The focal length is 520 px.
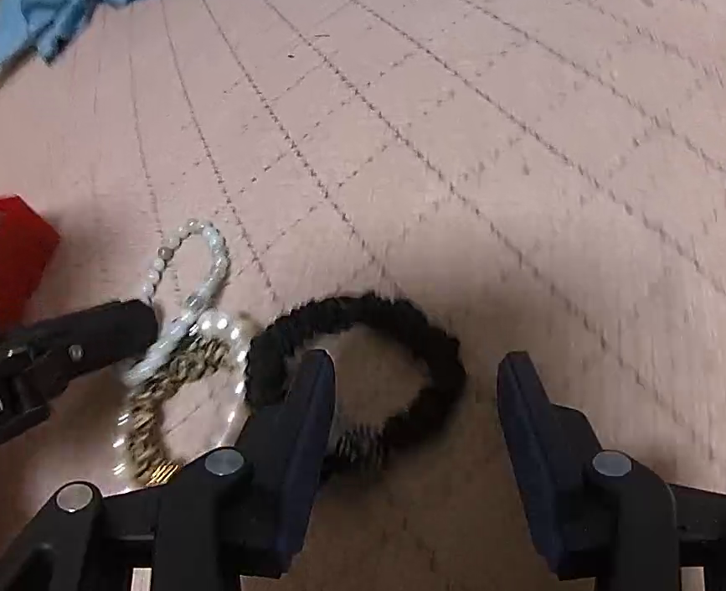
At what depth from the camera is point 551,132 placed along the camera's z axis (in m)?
0.155

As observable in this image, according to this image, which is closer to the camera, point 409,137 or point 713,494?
point 713,494

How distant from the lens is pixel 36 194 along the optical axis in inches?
10.89

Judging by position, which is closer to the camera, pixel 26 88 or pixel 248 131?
pixel 248 131

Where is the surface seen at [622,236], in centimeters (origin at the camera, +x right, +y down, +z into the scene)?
(7.2, -1.5, 12.9)

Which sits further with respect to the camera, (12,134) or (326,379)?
(12,134)

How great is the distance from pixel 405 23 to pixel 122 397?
0.198m

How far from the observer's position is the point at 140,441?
157 mm

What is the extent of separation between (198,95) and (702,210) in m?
0.239

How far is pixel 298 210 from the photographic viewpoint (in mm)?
180

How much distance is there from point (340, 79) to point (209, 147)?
2.63 inches

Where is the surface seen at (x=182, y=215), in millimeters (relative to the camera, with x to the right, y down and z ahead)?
(-76, -32, 205)

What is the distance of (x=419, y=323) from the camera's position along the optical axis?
14.2 cm

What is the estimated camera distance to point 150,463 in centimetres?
15.1

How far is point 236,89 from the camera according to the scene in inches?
9.31

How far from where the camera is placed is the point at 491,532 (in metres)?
0.110

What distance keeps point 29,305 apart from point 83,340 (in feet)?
0.372

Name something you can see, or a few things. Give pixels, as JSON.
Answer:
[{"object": "gold-and-black chain bracelet", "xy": [155, 413]}, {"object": "black fuzzy fabric hair tie", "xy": [366, 315]}]
